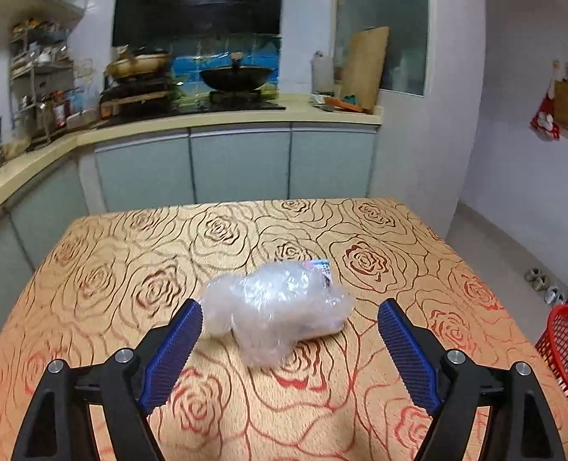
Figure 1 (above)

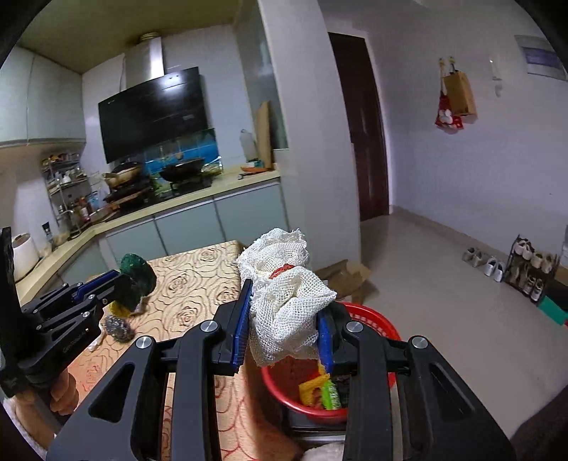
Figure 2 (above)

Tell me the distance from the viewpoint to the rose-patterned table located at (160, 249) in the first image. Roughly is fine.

It's roughly 33 centimeters from the lens.

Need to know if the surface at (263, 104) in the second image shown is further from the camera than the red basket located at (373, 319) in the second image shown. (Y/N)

Y

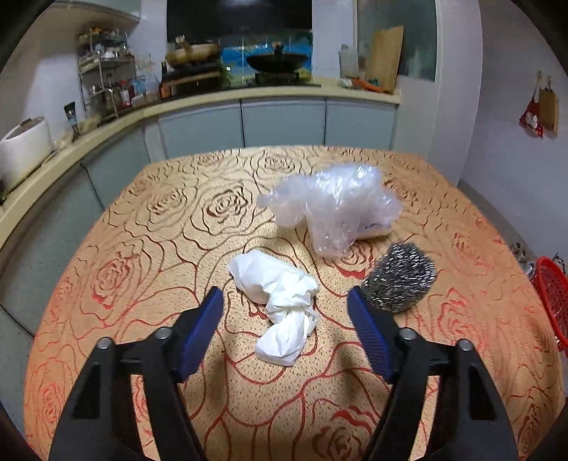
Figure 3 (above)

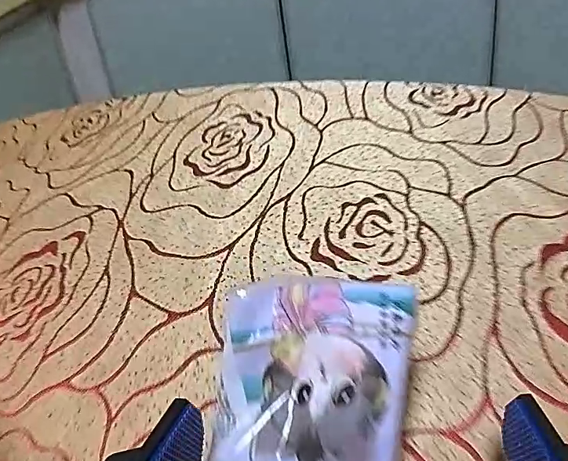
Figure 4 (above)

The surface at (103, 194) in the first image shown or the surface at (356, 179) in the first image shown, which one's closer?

That's the surface at (103, 194) in the first image shown.

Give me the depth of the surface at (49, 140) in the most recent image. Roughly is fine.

Roughly 35 centimeters.

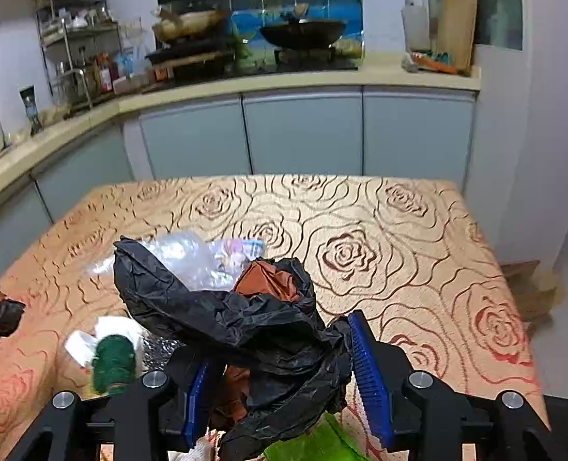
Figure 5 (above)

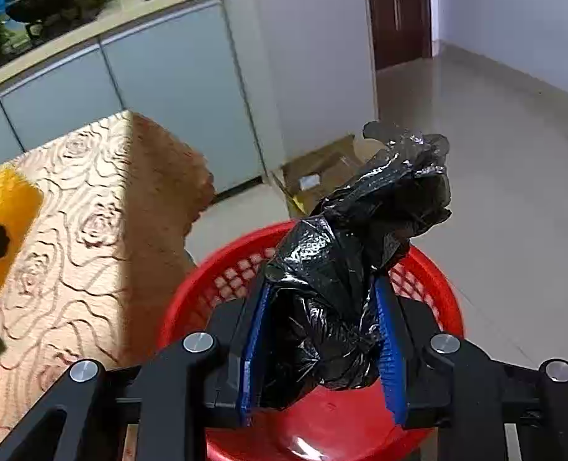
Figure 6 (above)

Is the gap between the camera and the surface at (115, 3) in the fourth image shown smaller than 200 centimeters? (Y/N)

Y

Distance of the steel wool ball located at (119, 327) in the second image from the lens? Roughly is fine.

It's 31 centimeters away.

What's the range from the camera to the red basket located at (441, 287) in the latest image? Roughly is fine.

About 24 centimeters.

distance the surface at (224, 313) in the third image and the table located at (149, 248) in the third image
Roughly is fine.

Just about 13 centimeters.

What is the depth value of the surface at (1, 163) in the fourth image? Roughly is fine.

It's 34 centimeters away.

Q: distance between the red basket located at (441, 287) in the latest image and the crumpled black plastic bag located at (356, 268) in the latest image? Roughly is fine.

Straight line: 16 centimeters.

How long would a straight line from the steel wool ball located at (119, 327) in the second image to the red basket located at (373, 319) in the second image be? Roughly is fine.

It comes to 47 centimeters.

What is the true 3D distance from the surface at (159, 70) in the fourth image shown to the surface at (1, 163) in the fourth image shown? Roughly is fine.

Best guess: 58 centimeters.

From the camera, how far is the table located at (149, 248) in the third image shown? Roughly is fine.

I'd say 22 centimeters.

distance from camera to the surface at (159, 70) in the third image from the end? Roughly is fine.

The depth is 87 centimeters.

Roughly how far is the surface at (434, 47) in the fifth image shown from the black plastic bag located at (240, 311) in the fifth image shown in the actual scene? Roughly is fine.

I'd say 135 centimeters.

